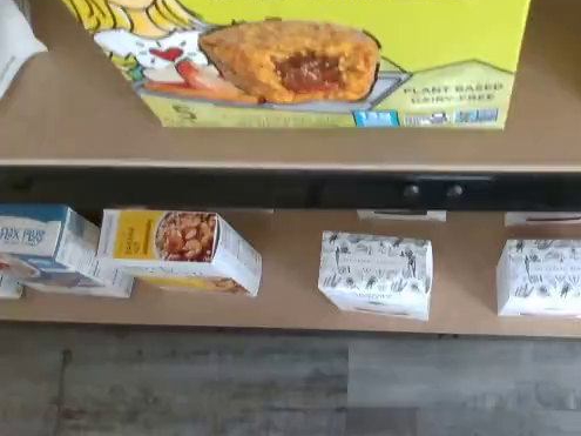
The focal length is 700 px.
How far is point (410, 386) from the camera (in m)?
1.00
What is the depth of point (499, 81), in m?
0.27
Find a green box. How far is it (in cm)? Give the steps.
Position in the image: (318, 49)
Edge pixels: (101, 47), (519, 47)
Span in the image = 519 - 101 = 418 px
Physical span: about 15.2 cm
Depth = focal length * physical span / span in the image = 700 * 15.2 / 418 = 25.5 cm
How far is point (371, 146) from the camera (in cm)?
31.5
